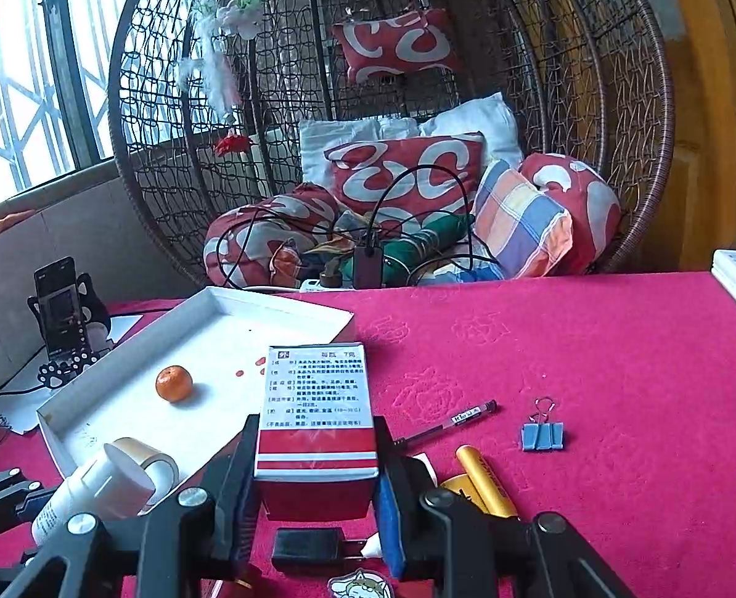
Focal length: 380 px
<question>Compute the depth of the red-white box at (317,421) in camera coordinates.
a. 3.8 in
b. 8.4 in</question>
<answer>a</answer>
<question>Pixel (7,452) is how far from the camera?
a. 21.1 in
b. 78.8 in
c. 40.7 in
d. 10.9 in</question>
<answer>d</answer>
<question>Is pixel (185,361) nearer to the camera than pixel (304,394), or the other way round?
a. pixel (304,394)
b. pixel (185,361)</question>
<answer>a</answer>
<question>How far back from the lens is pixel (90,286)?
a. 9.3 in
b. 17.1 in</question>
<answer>b</answer>
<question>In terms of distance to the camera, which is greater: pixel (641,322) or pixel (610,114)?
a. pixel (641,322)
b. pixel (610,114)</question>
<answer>b</answer>
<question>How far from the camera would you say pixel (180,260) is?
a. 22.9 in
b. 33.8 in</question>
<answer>a</answer>
